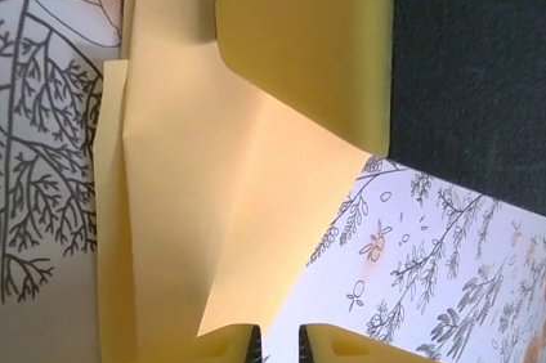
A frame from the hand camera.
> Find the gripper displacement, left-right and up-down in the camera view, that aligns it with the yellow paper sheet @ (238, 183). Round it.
Left: 1 cm, then up: 2 cm.
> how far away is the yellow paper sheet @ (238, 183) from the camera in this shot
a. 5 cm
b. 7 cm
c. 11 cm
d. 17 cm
c.
